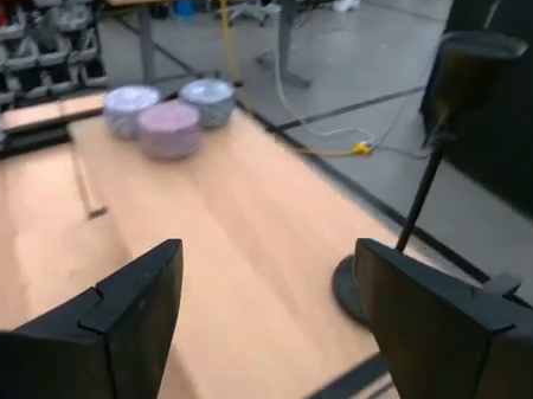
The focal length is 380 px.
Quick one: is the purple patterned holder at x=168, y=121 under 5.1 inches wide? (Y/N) Y.
